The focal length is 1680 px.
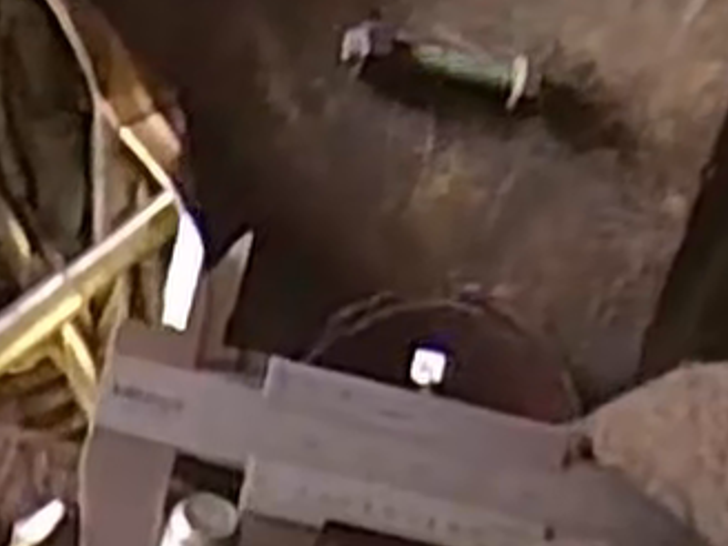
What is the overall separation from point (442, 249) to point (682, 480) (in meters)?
0.268

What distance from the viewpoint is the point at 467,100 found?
1.800 ft

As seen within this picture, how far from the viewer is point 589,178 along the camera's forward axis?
1.812 ft

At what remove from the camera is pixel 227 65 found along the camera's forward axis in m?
0.533

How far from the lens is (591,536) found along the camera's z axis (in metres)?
0.301

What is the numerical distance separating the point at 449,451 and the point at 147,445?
0.053m

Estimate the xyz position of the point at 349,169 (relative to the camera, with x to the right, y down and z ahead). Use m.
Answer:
(-0.005, -0.033, 0.539)

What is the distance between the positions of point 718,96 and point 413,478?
293 millimetres

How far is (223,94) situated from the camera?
53.2 centimetres

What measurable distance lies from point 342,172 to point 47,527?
0.881ft

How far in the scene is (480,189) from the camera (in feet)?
1.796

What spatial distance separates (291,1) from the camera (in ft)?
1.768

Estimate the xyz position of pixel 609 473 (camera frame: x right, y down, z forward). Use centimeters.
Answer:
(4.3, 3.6, 30.2)

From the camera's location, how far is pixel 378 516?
295 millimetres

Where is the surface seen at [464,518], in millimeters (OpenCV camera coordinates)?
(18, 43, 297)

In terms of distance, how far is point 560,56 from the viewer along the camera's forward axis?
55.0 cm
